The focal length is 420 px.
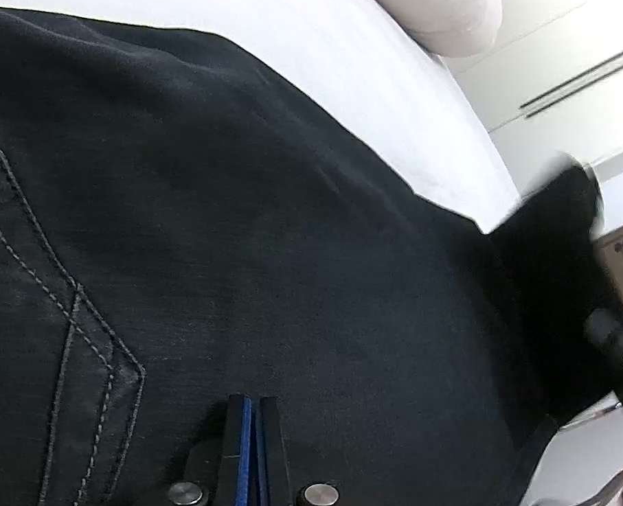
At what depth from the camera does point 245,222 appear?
15.3 cm

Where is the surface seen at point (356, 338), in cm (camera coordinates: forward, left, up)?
(17.9, -1.9, -3.5)

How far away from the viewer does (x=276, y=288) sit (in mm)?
152

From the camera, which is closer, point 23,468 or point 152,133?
point 23,468

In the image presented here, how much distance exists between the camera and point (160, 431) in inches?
3.78

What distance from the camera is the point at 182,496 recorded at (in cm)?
6.6

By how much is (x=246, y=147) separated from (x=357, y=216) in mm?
74

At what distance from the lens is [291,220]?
6.93 inches

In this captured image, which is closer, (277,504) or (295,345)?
(277,504)

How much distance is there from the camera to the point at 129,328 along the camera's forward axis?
10.2cm

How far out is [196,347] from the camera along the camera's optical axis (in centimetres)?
11.5

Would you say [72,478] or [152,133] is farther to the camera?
[152,133]

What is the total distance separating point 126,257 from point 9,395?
4.9cm

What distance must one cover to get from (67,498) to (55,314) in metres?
0.044

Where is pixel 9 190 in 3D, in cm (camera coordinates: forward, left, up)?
(8.9, 7.5, 1.9)

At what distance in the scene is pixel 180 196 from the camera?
133mm

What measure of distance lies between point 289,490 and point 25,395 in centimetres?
6.1

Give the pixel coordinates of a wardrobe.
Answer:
(586, 11)
